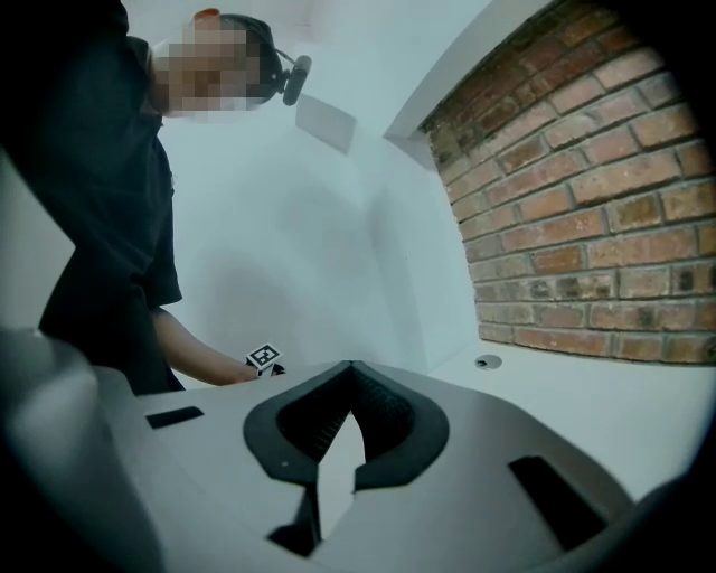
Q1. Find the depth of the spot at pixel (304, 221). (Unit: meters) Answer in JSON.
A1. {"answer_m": 0.463}

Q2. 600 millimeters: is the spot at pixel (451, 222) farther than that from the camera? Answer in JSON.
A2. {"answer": false}

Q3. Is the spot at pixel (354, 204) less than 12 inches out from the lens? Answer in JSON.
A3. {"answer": false}

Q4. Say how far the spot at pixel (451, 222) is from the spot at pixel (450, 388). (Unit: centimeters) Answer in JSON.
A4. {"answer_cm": 48.4}

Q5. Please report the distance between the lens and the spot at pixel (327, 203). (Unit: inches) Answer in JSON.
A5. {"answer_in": 19.3}

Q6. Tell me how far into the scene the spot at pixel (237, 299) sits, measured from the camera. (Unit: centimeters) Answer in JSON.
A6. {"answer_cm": 38.6}

